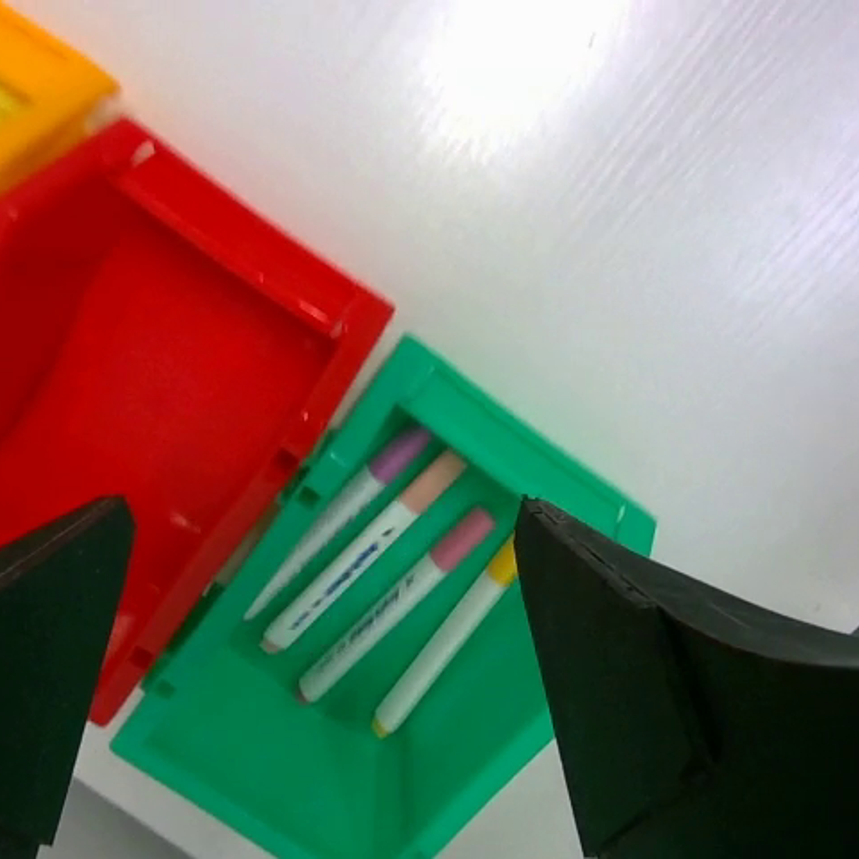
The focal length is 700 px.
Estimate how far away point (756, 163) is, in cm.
25.7
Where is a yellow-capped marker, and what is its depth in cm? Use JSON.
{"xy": [478, 600], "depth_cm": 29.8}
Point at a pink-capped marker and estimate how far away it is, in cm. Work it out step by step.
Position in the image: (467, 535)
Endpoints: (300, 698), (488, 514)
Span in the image = √((488 - 300)² + (698 - 514)²) = 263 px
Real span ≈ 11.9 cm
Distance from the camera = focal length × real span / span in the image = 700 × 11.9 / 263 = 31.7 cm
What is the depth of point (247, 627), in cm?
31.9
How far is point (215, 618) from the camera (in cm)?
23.5
